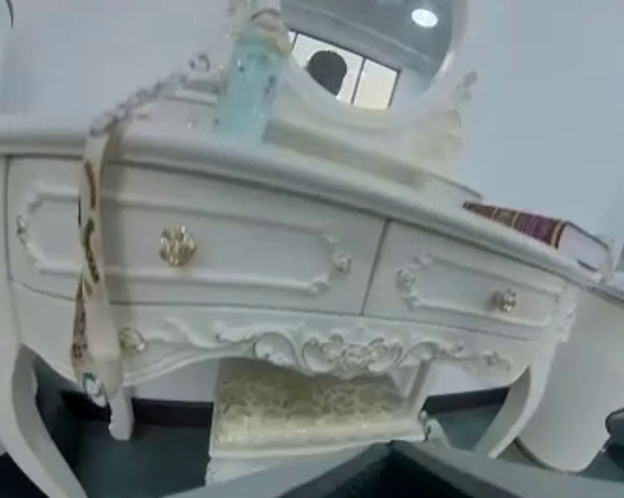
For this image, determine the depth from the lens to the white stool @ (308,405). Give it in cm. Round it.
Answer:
41 cm
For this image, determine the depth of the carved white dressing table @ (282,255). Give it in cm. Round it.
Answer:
29 cm
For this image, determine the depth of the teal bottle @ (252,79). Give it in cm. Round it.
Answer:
37 cm
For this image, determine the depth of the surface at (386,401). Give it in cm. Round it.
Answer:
44 cm
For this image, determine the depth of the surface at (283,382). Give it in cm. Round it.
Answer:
45 cm
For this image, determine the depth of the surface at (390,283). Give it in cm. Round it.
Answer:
32 cm
